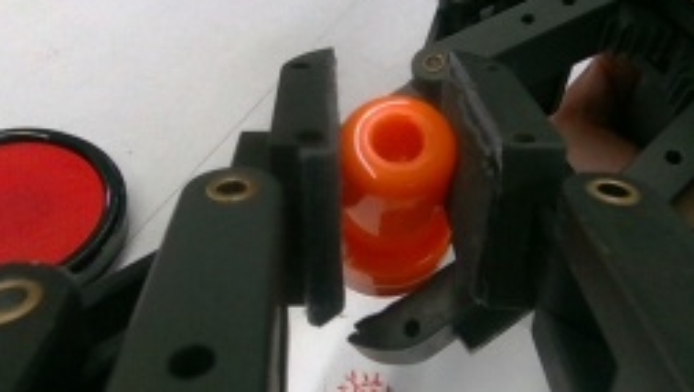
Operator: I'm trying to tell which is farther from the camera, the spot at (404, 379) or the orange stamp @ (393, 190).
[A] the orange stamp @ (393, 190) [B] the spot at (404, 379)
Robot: [B] the spot at (404, 379)
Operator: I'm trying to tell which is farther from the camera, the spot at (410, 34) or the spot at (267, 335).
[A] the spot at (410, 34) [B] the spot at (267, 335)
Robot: [A] the spot at (410, 34)
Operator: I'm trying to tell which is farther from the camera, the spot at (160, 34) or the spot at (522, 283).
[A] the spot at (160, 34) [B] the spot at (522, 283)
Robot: [A] the spot at (160, 34)
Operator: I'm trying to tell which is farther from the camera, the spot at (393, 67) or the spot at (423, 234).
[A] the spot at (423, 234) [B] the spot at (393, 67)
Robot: [B] the spot at (393, 67)
